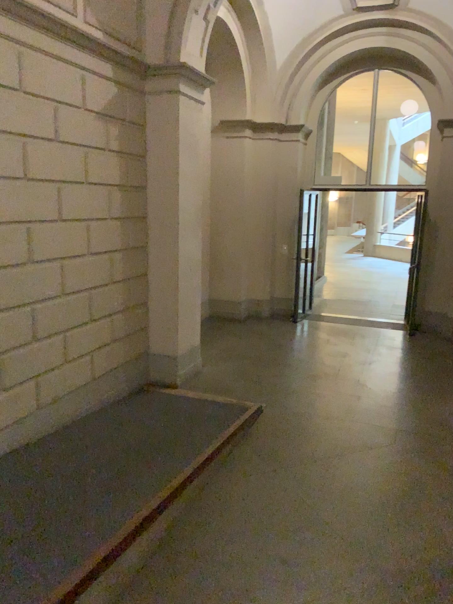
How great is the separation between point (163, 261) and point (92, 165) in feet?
4.02

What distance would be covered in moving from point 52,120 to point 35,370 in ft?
5.87

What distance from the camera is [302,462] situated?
12.3ft

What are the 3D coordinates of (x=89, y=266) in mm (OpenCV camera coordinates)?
(-1134, -277, 4133)

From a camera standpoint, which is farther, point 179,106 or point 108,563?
point 179,106

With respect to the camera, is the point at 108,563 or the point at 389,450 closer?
the point at 108,563

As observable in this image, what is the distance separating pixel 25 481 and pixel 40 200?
1.85 m

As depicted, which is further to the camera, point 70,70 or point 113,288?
point 113,288

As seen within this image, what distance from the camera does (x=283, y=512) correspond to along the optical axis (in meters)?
3.15

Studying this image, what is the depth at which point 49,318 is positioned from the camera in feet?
12.2

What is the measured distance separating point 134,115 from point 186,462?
310 centimetres

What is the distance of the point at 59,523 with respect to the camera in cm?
262

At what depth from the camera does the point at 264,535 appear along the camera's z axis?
2926 mm

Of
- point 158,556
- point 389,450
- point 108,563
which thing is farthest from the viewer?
point 389,450

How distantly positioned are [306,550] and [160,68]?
4.05 m

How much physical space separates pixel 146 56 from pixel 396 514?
4.17 meters

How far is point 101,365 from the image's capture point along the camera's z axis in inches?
175

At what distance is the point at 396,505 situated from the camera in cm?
326

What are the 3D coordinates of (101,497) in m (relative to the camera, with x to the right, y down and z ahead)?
(-0.73, 1.14, 2.90)

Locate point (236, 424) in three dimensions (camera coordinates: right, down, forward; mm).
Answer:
(69, 1018, 4105)

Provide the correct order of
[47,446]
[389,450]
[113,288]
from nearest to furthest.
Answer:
[47,446]
[389,450]
[113,288]

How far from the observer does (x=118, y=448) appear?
3.60 m

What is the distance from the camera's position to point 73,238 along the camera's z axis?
12.8 ft
